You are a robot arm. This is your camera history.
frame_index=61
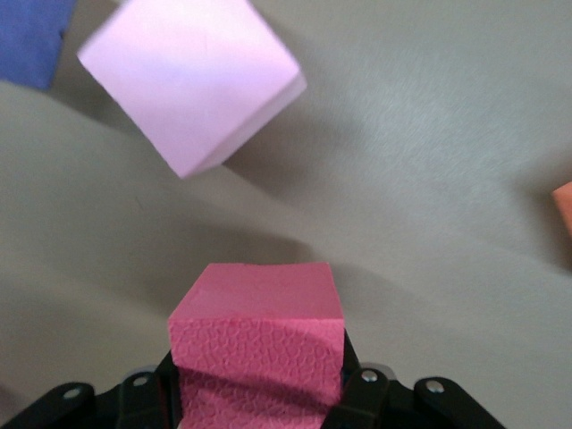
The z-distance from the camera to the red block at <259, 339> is 113 millimetres.
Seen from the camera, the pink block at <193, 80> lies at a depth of 125 millimetres.
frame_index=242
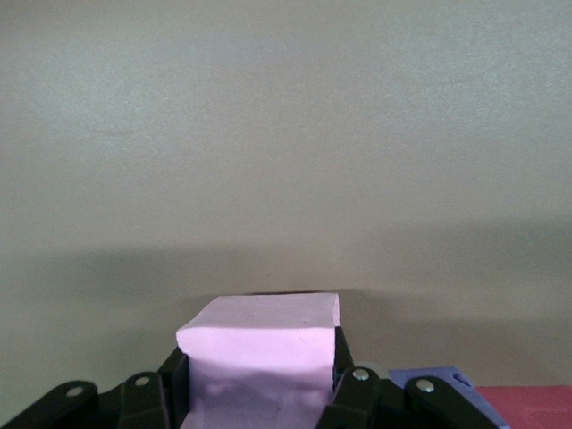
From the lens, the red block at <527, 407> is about 177 millimetres away.
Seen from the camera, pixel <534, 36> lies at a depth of 175 millimetres.
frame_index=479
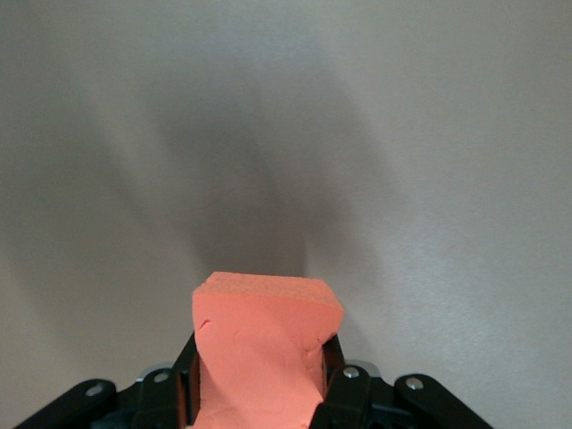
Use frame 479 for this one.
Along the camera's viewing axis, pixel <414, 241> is 212 millimetres out.
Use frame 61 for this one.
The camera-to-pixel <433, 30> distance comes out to 168 millimetres.
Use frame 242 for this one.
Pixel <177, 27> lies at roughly 195 millimetres from the camera.
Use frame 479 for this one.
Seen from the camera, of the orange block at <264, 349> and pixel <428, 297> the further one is pixel <428, 297>.
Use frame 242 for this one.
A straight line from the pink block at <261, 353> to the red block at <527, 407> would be 153 millimetres long.
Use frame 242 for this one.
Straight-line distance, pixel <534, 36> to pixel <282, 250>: 174 millimetres.
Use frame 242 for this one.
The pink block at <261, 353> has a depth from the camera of 120 millimetres.
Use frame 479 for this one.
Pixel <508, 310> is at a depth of 205 millimetres.
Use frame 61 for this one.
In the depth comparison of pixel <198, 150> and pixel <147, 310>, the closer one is pixel <198, 150>.
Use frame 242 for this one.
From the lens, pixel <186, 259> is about 212 millimetres away.
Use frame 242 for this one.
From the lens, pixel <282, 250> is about 204 millimetres away.
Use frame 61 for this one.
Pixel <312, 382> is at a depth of 116 millimetres.
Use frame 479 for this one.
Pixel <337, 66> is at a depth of 213 millimetres.
